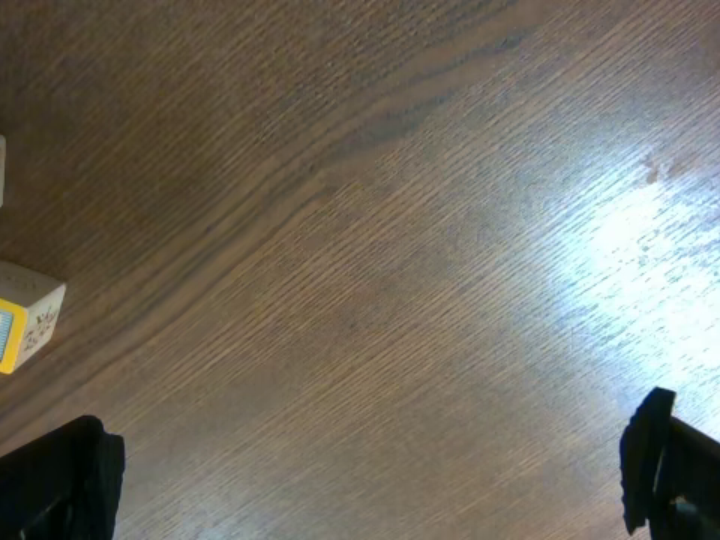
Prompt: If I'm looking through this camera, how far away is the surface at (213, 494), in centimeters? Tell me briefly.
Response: The camera sees the surface at (213, 494) at a depth of 24.7 cm.

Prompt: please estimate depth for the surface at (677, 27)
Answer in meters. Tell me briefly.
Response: The distance between the lens and the surface at (677, 27) is 0.200 m.

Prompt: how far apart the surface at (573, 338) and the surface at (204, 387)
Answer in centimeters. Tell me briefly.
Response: Straight-line distance, the surface at (573, 338) to the surface at (204, 387): 17.9 cm.

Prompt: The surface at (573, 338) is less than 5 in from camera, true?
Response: Nope

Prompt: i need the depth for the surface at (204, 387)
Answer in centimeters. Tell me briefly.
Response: From where the picture was taken, the surface at (204, 387) is about 22.8 cm away.

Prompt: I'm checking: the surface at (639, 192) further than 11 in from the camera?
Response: Nope

